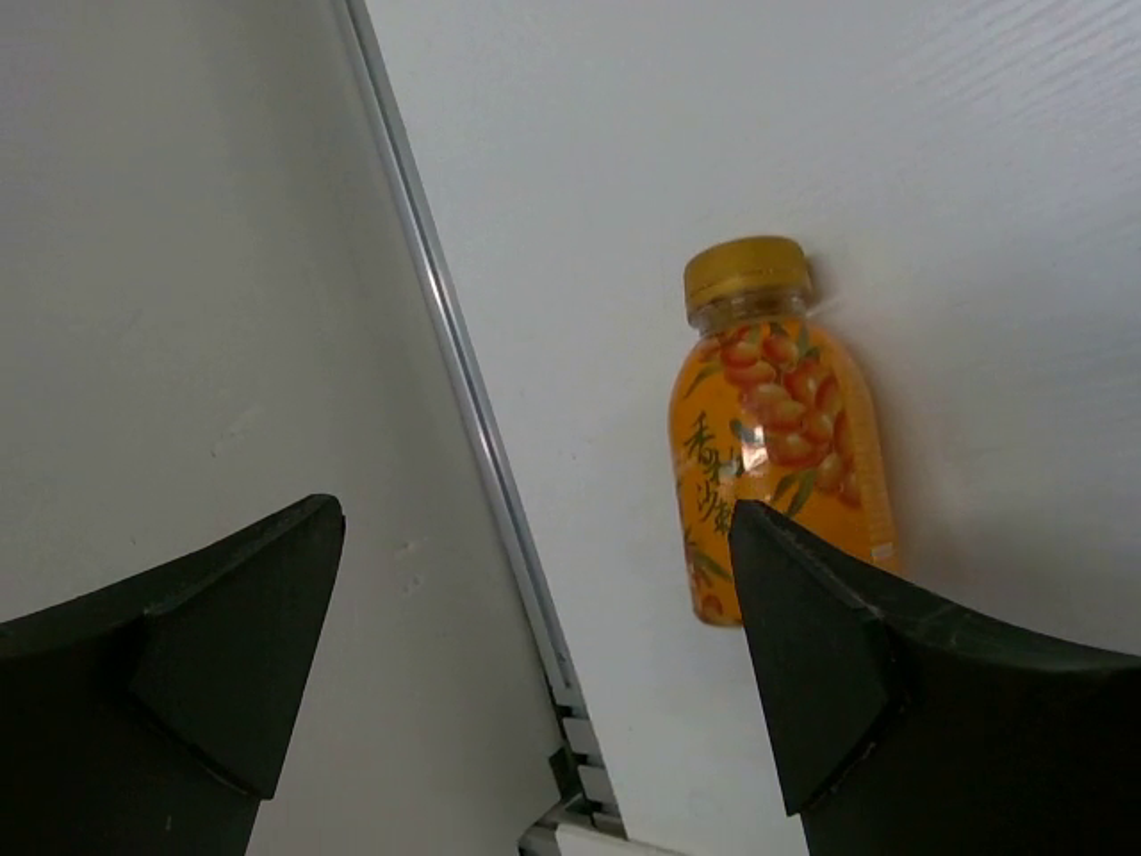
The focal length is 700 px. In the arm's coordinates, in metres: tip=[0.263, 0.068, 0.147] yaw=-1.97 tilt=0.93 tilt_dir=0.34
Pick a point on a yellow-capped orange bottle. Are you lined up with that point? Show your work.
Yellow-capped orange bottle: pixel (776, 428)
Spot straight below the gripper: (712, 446)
Gap right in the picture ~ 0.017 m
Gap up in the picture ~ 0.007 m
Picture right, in the arm's axes = (cos(yaw), sin(yaw)) = (cos(-1.97), sin(-1.97)) = (-0.389, -0.921)
Picture up, in the arm's axes = (-sin(yaw), cos(yaw)) = (0.921, -0.389)
Move = gap right * picture right + gap up * picture up = 0.017 * (-0.389, -0.921) + 0.007 * (0.921, -0.389) = (0.000, -0.018) m
Goal = tip + move = (0.263, 0.068) + (0.000, -0.018) = (0.263, 0.050) m
Distance to move = sqrt(0.000**2 + (-0.018)**2) = 0.018 m
Lined up (within 0.02 m)? 0.018 < 0.02, so yes
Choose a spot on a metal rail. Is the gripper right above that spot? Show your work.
Metal rail: pixel (467, 411)
Spot straight below the gripper: (712, 446)
Gap right in the picture ~ -0.242 m
Gap up in the picture ~ -0.044 m, ignoring height (the point only appears above the landing spot because of the viewpoint)
Picture right, in the arm's axes = (cos(yaw), sin(yaw)) = (cos(-1.97), sin(-1.97)) = (-0.389, -0.921)
Picture up, in the arm's axes = (-sin(yaw), cos(yaw)) = (0.921, -0.389)
Move = gap right * picture right + gap up * picture up = -0.242 * (-0.389, -0.921) + (-0.044) * (0.921, -0.389) = (0.054, 0.240) m
Goal = tip + move = (0.263, 0.068) + (0.054, 0.240) = (0.317, 0.308) m
Distance to move = sqrt(0.054**2 + 0.240**2) = 0.246 m
Lined up (within 0.02 m)? 0.246 >= 0.02, so no
